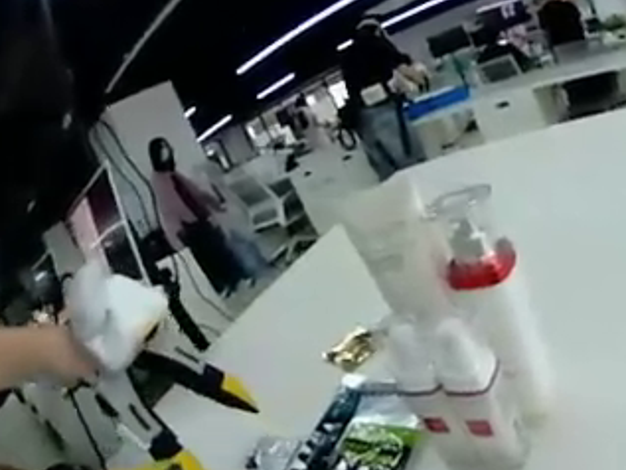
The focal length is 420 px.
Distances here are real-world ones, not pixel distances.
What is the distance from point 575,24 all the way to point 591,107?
4.521 feet

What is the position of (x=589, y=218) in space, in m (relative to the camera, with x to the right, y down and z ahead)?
(0.342, -0.029, 0.437)

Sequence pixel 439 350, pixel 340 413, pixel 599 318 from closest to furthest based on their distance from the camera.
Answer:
pixel 439 350 → pixel 599 318 → pixel 340 413

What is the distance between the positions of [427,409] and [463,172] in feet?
2.60

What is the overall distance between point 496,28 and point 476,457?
4.96m

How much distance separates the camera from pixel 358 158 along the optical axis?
2.82 meters

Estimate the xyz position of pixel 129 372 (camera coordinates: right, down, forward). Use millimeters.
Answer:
(-164, 109, 318)

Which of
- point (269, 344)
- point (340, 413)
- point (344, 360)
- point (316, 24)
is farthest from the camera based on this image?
point (316, 24)

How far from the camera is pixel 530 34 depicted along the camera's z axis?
3647 millimetres

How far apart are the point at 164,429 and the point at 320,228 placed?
3.04m

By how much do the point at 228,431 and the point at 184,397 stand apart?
17.7 cm

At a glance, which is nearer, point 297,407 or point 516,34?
point 297,407

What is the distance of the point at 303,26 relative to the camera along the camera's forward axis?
4.70 m

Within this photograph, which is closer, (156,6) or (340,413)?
(340,413)

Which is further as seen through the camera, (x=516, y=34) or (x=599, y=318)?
(x=516, y=34)

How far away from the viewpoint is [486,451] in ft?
0.68

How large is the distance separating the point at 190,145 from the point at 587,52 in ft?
13.90

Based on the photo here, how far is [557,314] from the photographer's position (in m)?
0.32

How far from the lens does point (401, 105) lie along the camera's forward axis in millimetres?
2473

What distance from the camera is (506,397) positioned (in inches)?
8.04

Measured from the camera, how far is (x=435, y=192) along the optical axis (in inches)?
34.23

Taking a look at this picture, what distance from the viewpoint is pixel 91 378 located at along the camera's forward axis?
29.9 cm

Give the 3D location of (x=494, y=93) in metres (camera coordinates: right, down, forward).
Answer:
(1.070, -0.908, 2.291)
